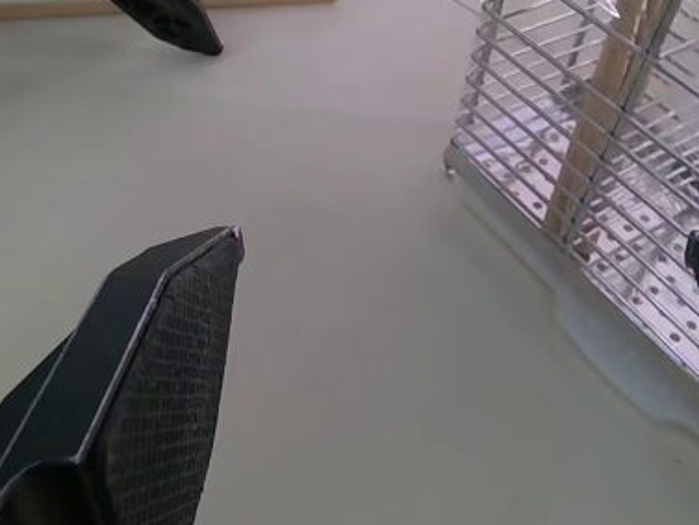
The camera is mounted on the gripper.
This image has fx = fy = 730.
(1) Could you estimate how far the spot at 505,154 is from the camera, in centimeters?
Solution: 30.7 cm.
(2) Estimate the depth separation of the spot at 471,119 relative to the spot at 143,396. In centimeters, please.
Solution: 23.3 cm.
(3) Order the spot at 167,403 and the spot at 217,243 by distance to the camera: which is closest?
Solution: The spot at 167,403.
(4) I'd like the distance from the camera to the spot at 447,180. In centimeters, please.
Solution: 30.3 cm.
(5) How far away does the spot at 297,34 sit from the point where this was shot, in centimeters?
Solution: 36.0 cm.
